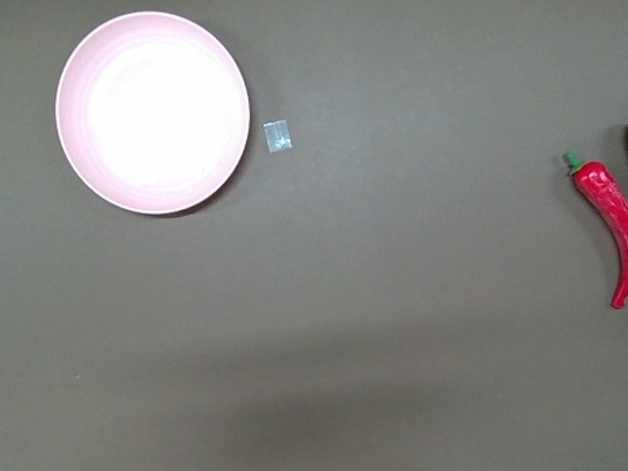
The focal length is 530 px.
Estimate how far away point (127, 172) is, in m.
0.552
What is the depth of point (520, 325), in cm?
57.3
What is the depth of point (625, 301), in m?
0.567
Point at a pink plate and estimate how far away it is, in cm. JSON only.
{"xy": [153, 109], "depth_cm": 54.3}
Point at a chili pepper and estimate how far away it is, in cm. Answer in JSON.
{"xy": [593, 180], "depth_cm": 52.9}
